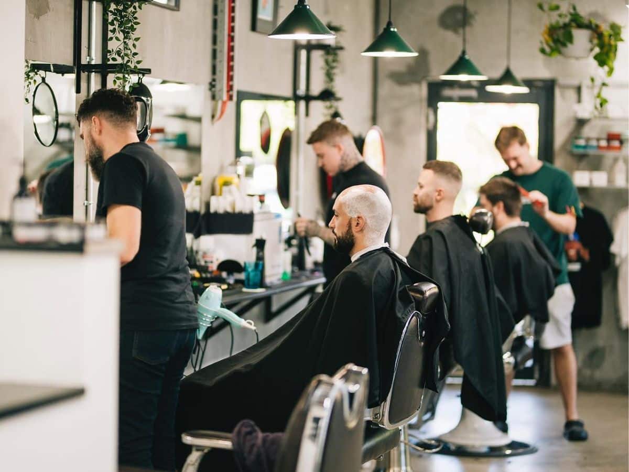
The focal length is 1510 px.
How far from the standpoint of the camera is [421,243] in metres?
6.38

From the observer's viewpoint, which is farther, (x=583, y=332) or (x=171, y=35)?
(x=583, y=332)

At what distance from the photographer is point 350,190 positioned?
5.02 m

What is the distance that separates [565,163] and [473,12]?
1.23 m

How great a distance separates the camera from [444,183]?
21.3 feet

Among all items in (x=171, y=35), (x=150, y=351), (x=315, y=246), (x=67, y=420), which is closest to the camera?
(x=67, y=420)

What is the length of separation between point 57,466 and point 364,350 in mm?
1945

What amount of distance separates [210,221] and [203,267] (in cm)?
38

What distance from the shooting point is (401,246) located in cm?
1063

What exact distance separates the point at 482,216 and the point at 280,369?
210 cm

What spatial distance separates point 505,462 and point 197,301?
2164mm

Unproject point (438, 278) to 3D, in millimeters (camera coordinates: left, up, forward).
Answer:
(-518, -178, 6267)

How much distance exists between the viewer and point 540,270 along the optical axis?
7.35m

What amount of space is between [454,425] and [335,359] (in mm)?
3815

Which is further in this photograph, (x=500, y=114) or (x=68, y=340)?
(x=500, y=114)

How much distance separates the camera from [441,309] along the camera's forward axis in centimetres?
500

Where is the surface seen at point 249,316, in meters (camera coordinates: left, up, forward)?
(0.34, -0.42, 7.88)

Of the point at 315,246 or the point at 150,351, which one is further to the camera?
the point at 315,246

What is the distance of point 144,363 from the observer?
4496mm

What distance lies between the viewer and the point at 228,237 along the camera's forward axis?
7.10 metres

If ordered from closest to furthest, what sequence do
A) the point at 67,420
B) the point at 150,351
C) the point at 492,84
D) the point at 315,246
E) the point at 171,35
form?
the point at 67,420
the point at 150,351
the point at 171,35
the point at 315,246
the point at 492,84

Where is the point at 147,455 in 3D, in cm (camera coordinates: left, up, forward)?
(50, -66, 452)

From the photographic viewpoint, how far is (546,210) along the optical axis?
798 centimetres
